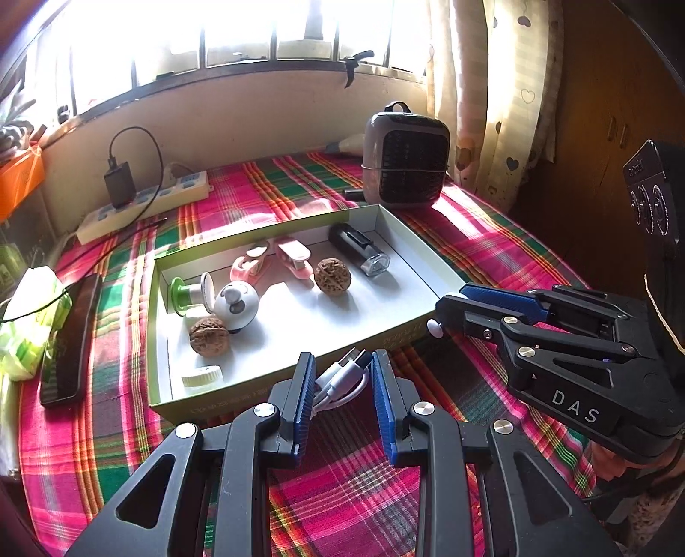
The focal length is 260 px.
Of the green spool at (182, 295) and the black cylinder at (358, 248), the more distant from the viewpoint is the black cylinder.
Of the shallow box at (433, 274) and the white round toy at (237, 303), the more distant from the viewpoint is the shallow box.
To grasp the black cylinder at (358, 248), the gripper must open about 2.6 cm.
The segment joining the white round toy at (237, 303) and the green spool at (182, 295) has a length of 5.0 cm.
